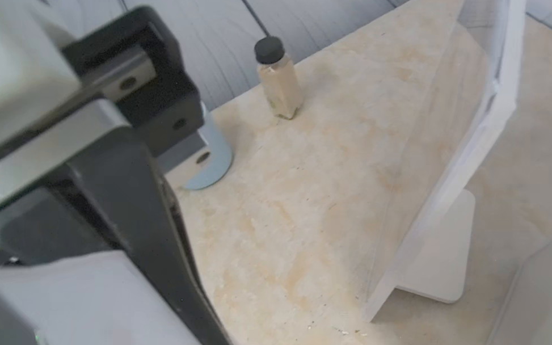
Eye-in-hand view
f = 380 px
Q: What depth does the camera see the point at (87, 183) at? In centimetres, please. Return JSON.
A: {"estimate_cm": 11.4}
Q: Is the point at (318, 320) at less than 83cm from the camera? Return JSON.
A: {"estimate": true}
Q: From the camera's viewpoint, is the point at (445, 328) closer in than the point at (540, 22)? Return JSON.
A: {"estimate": true}
Q: In the actual world, the point at (337, 75) is how far from the point at (445, 328)? In centimetres, please. Return JSON.
A: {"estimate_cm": 42.6}
Q: the point at (337, 75) or the point at (186, 276) nearer to camera
Return JSON.
A: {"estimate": "point at (186, 276)"}
